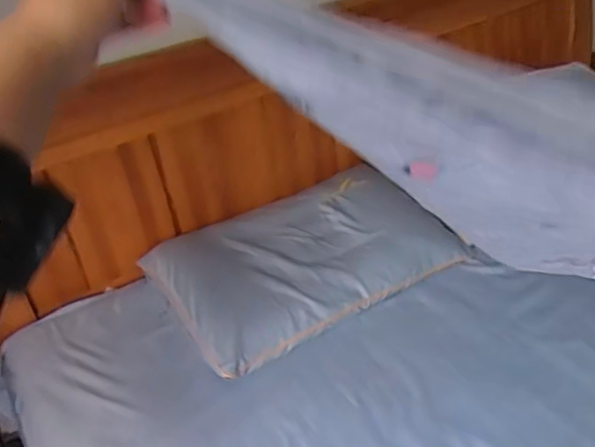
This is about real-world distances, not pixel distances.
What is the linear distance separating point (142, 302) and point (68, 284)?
15.0cm

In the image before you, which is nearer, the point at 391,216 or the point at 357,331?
the point at 357,331

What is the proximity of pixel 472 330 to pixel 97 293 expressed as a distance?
0.781 meters

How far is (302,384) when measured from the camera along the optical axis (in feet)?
3.714

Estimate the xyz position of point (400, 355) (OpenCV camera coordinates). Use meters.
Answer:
(0.199, 0.256, 1.187)

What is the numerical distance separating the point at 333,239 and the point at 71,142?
57.6 centimetres

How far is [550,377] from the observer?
3.760 feet

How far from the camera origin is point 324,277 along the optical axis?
1.282m

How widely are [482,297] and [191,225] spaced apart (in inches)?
26.11

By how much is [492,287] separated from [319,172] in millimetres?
512

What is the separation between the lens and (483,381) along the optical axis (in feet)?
3.754

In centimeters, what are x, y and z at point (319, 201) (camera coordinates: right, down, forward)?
(5.1, -5.1, 145.2)

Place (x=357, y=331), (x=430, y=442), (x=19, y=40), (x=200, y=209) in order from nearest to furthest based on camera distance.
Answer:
(x=19, y=40)
(x=430, y=442)
(x=357, y=331)
(x=200, y=209)

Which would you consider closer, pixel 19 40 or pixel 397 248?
pixel 19 40

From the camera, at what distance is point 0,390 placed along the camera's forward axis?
1.196 meters

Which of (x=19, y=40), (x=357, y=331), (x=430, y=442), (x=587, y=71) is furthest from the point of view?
(x=587, y=71)

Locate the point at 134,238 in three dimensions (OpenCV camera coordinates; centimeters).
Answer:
(-34.5, 3.1, 129.2)

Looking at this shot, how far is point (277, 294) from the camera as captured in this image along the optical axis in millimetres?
1232

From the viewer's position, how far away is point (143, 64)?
3.943 ft

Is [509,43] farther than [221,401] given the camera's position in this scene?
Yes

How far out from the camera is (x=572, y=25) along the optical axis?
1829mm

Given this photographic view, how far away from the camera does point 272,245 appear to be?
1315 millimetres

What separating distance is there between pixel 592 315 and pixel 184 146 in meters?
0.926
